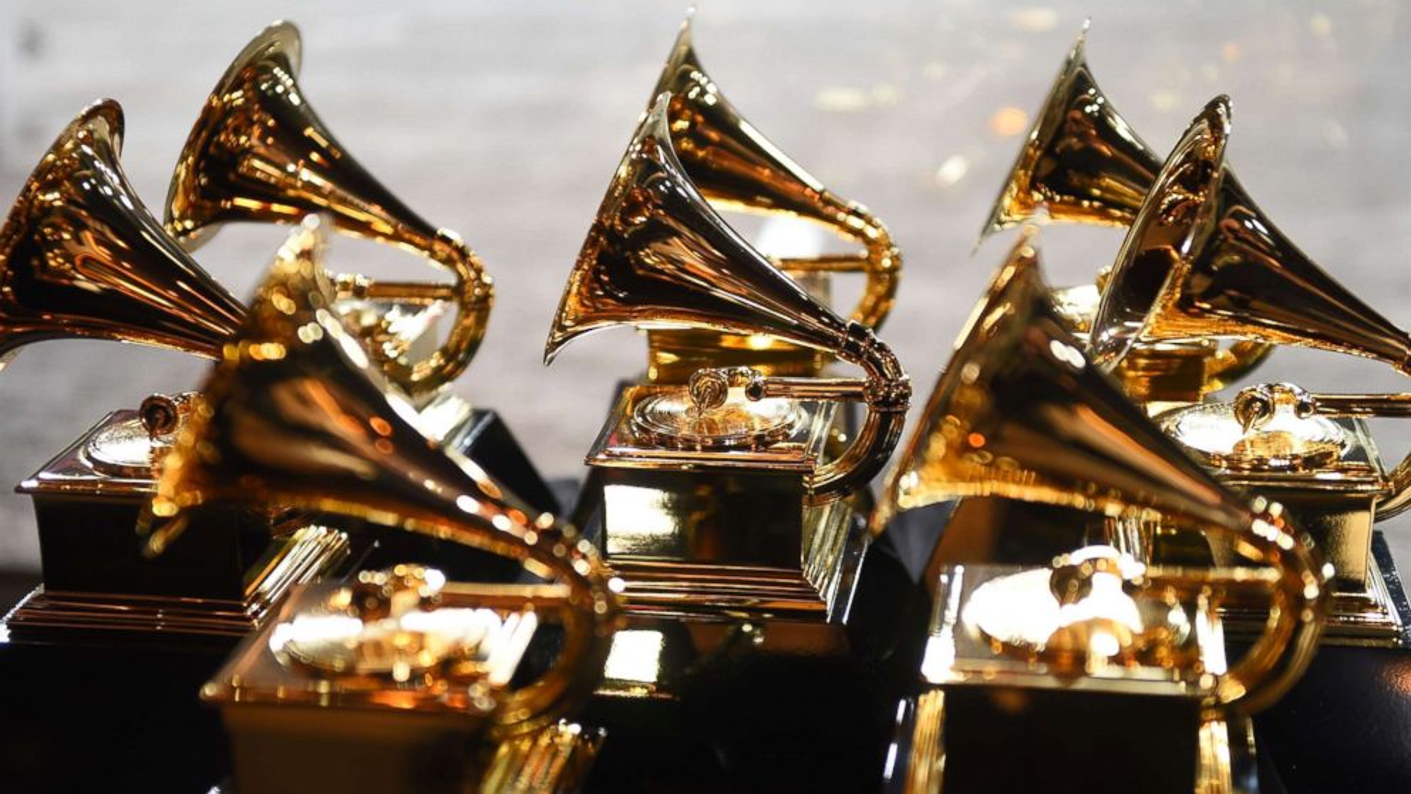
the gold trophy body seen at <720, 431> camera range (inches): 35.7
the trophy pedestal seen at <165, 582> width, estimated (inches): 4.3
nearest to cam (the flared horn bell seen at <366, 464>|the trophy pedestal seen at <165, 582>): flared horn bell
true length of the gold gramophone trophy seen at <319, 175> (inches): 8.8
